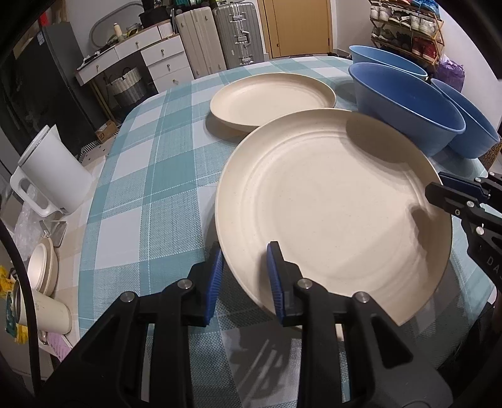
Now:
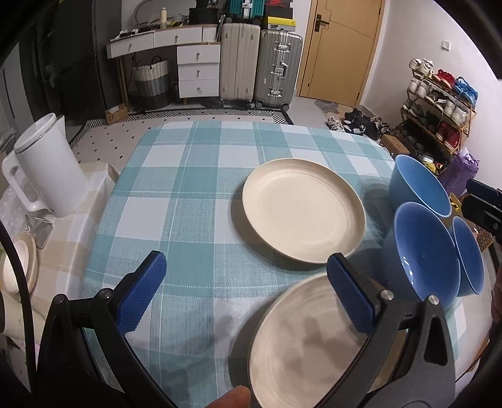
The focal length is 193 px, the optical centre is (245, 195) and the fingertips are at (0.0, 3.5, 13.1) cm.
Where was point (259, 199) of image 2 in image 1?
[229, 110]
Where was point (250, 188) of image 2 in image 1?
[218, 105]
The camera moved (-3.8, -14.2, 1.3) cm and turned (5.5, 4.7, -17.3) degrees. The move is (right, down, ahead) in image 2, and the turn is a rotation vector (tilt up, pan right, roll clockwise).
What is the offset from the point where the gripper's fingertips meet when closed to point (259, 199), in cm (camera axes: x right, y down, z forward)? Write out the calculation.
In image 1: (229, 110)
Lens distortion: too large to triangulate
Depth ~ 33.5 cm
Right of the camera = (x - centre x) * depth / focal length = (259 - 245) * 33.5 / 193 = 2.4 cm
Down from the camera = (y - centre y) * depth / focal length = (199 - 195) * 33.5 / 193 = 0.7 cm
From the fingertips = (right, down, depth) - fingertips = (2.4, 0.7, 33.5) - (0.0, 3.5, 13.1) = (2.4, -2.8, 20.4) cm
Between the fingers? no
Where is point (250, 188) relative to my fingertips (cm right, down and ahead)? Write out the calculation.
In image 1: (218, 105)
Lens distortion: too large to triangulate
Depth ~ 33.1 cm
Right of the camera = (x - centre x) * depth / focal length = (250 - 245) * 33.1 / 193 = 0.9 cm
Down from the camera = (y - centre y) * depth / focal length = (188 - 195) * 33.1 / 193 = -1.2 cm
From the fingertips = (right, down, depth) - fingertips = (0.9, -1.2, 33.1) - (0.0, 3.5, 13.1) = (0.9, -4.7, 20.0) cm
Between the fingers? no
